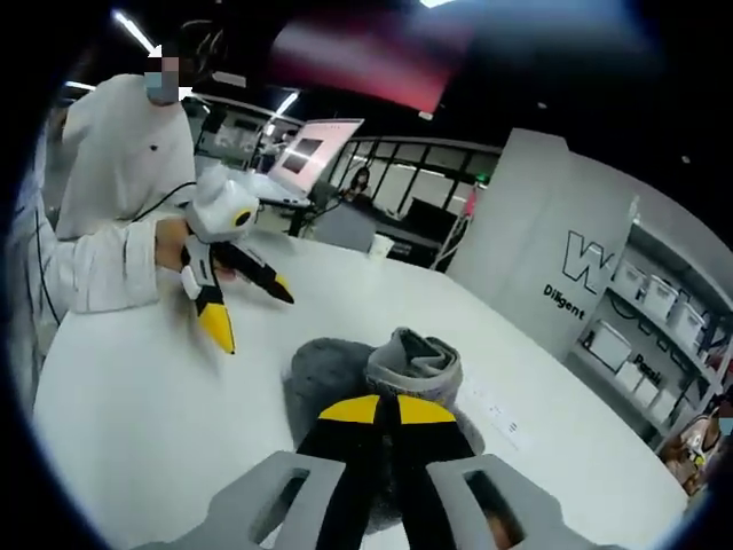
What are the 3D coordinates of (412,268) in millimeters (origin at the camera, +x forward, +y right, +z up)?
(969, 134, 68)

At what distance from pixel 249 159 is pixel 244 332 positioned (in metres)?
6.305

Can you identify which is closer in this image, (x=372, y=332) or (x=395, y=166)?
(x=372, y=332)

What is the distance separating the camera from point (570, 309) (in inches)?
73.35

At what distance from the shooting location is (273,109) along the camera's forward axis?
4443mm

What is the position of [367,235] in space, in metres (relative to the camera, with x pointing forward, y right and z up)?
(2.285, -0.120, 0.479)

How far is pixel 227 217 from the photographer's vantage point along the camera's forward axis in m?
0.225

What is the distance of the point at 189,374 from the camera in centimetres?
17.3

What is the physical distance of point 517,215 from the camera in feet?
7.497

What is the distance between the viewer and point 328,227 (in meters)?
2.850

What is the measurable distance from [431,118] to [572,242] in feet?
7.754

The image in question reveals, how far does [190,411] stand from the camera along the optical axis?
0.141m

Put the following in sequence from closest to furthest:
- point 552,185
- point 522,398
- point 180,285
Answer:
point 180,285 → point 522,398 → point 552,185

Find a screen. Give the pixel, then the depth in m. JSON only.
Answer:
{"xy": [314, 149], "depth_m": 0.570}

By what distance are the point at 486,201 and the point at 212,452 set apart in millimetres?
2986

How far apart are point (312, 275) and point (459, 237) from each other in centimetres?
242.7

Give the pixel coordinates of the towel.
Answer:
[416,358]

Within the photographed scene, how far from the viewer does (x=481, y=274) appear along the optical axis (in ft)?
8.437

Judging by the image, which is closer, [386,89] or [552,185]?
[386,89]
